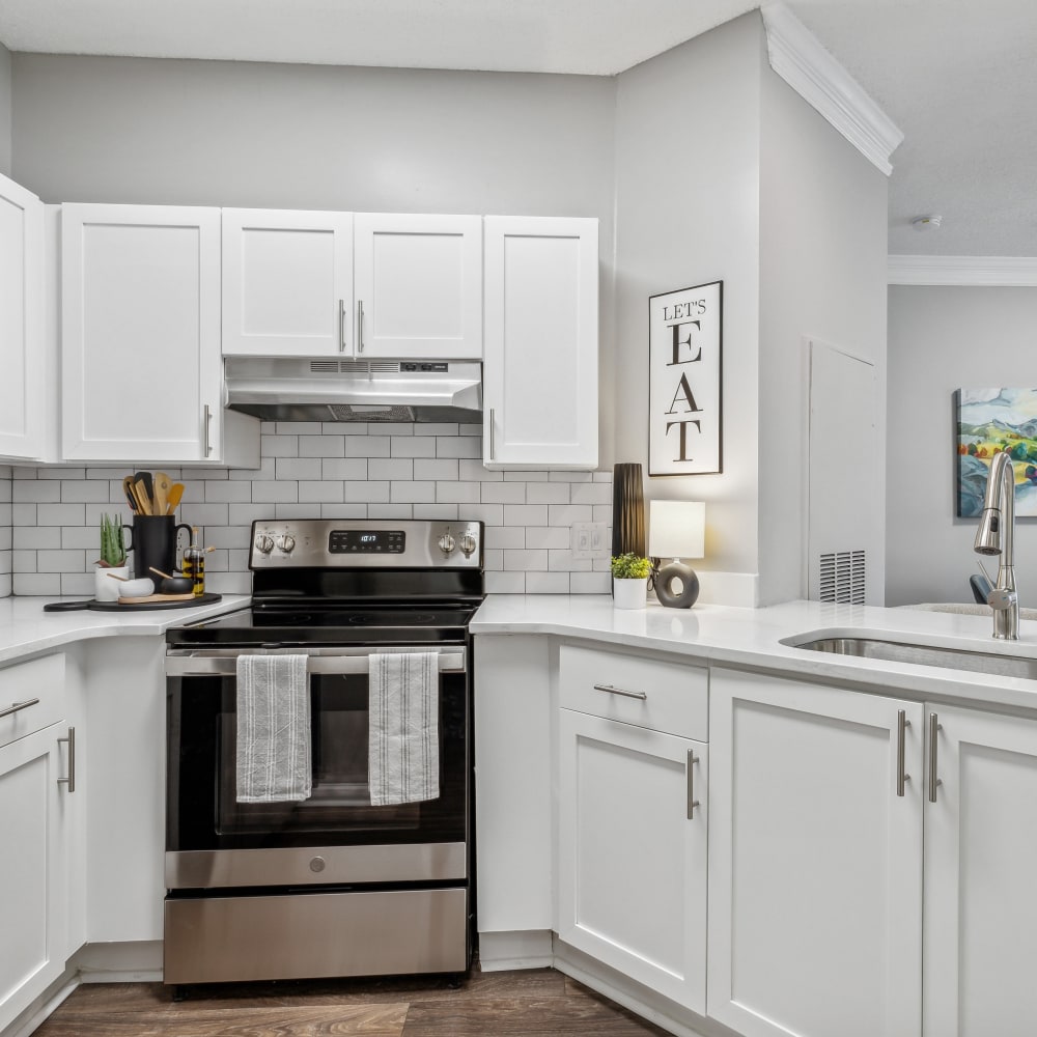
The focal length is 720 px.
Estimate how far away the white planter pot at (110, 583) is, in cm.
213.1
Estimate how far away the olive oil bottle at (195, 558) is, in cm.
227.9
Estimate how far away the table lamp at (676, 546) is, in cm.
217.6
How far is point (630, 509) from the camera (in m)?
2.34
